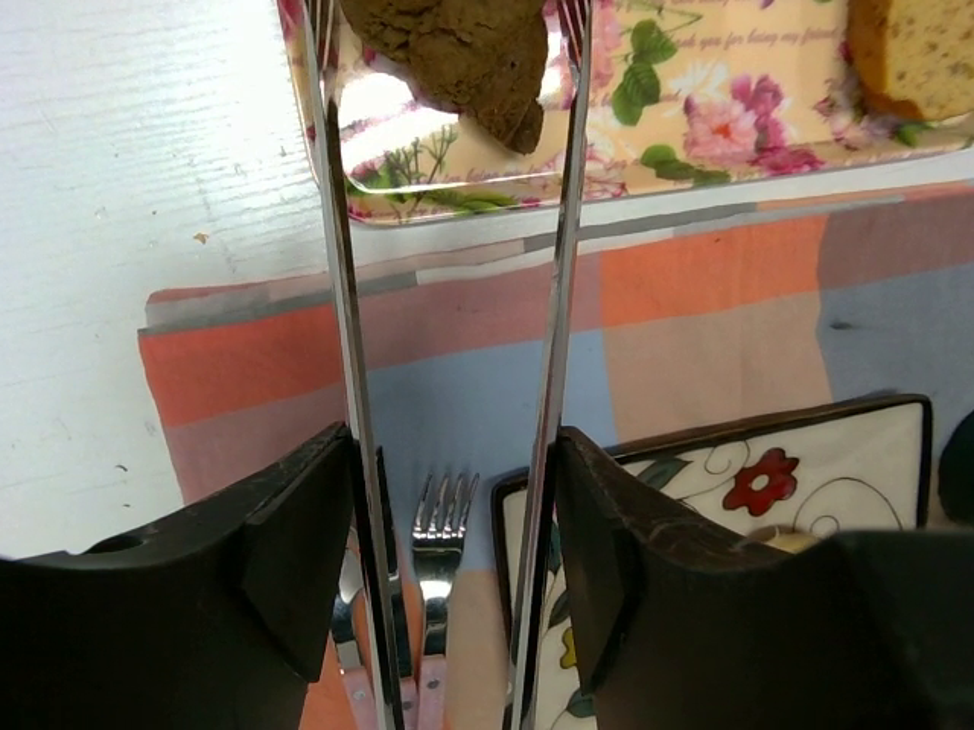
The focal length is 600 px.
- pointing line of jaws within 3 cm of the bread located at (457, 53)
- no
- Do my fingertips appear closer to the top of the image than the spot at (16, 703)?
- Yes.
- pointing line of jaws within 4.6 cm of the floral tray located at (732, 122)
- no
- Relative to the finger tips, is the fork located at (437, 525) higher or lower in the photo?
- The fork located at (437, 525) is lower in the photo.
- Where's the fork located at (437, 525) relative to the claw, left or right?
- I'm going with left.
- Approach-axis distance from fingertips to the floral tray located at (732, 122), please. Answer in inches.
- 5.8 in in the pointing direction.
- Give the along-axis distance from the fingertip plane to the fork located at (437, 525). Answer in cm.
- 3.1 cm along the approach axis.
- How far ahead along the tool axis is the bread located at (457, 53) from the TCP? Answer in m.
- Roughly 0.110 m.
